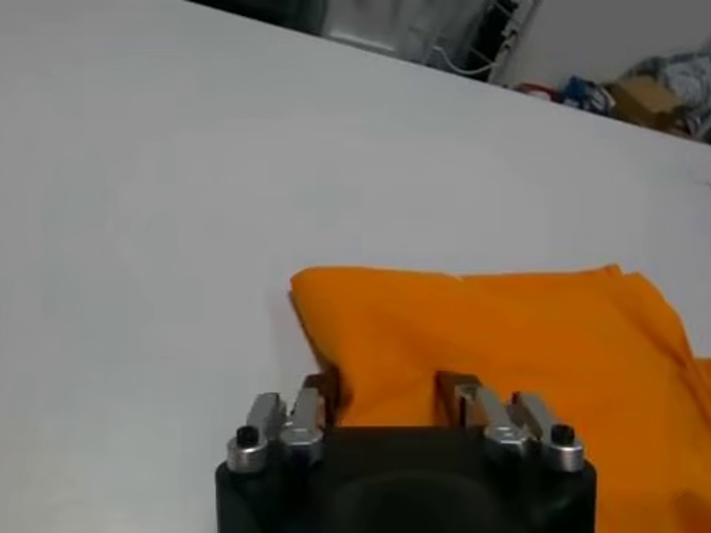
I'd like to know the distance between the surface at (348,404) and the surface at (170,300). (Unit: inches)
4.1
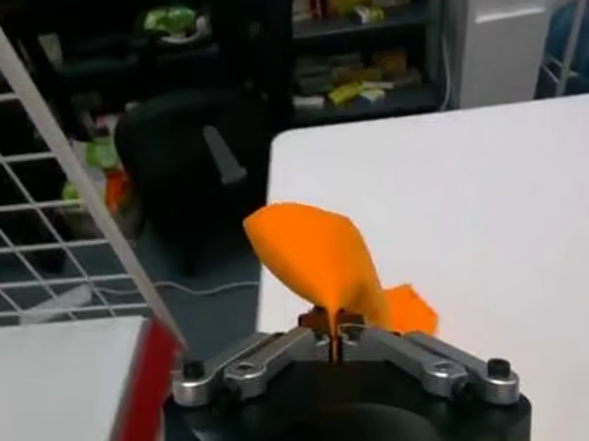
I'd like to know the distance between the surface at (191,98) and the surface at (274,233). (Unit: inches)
33.7
